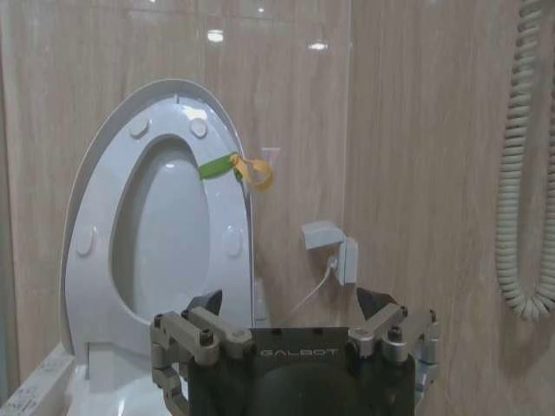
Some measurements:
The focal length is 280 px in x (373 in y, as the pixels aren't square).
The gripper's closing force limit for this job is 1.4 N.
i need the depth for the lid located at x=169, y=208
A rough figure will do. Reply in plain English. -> From where the picture was taken, the lid located at x=169, y=208 is about 63 cm away.
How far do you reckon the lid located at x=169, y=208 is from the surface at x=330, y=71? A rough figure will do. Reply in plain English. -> The straight-line distance between the lid located at x=169, y=208 and the surface at x=330, y=71 is 61 cm.
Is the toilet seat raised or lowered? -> Raised
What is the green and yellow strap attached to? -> The strap is attached to the toilet seat.
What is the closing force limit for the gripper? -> 1.4 N
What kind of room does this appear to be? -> A bathroom
